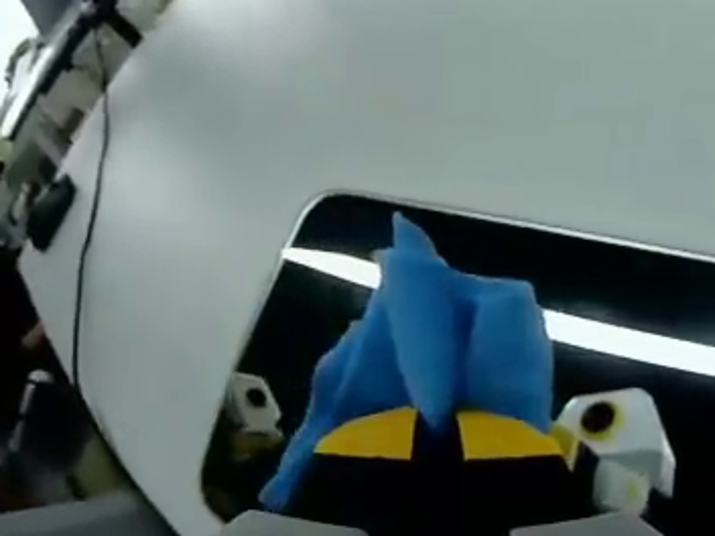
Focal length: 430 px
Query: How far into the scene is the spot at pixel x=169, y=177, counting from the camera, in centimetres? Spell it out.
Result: twenty-nine centimetres
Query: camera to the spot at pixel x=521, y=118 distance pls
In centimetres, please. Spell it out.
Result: sixteen centimetres
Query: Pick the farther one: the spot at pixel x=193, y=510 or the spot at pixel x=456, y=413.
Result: the spot at pixel x=193, y=510
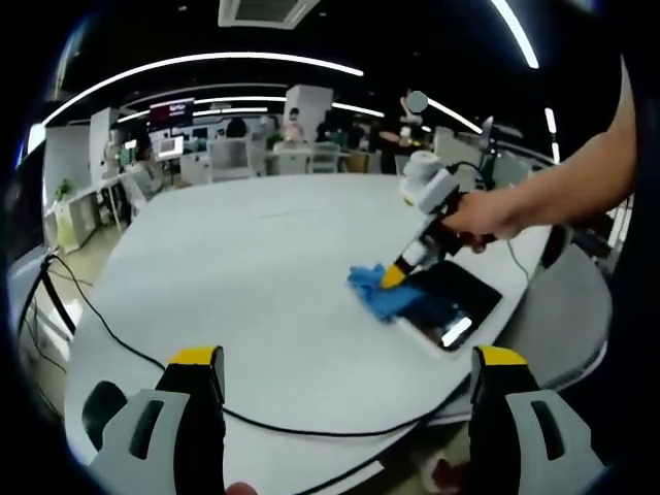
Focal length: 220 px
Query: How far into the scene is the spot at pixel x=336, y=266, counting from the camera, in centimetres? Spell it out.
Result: forty centimetres
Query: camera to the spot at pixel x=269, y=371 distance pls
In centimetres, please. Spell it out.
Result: twenty-one centimetres
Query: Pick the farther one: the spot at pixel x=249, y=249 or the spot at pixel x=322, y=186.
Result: the spot at pixel x=322, y=186
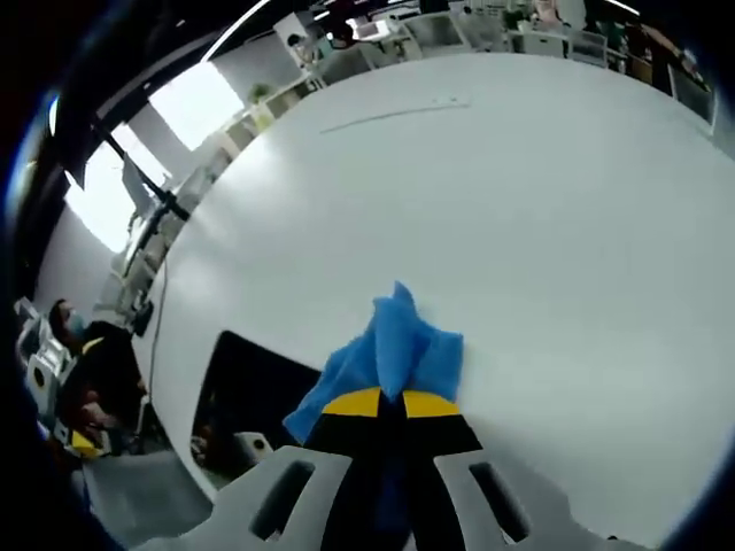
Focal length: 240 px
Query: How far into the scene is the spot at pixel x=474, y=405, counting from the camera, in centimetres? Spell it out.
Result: eleven centimetres
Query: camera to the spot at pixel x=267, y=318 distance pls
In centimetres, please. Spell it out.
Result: twenty centimetres
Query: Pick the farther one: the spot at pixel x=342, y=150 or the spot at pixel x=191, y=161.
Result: the spot at pixel x=191, y=161
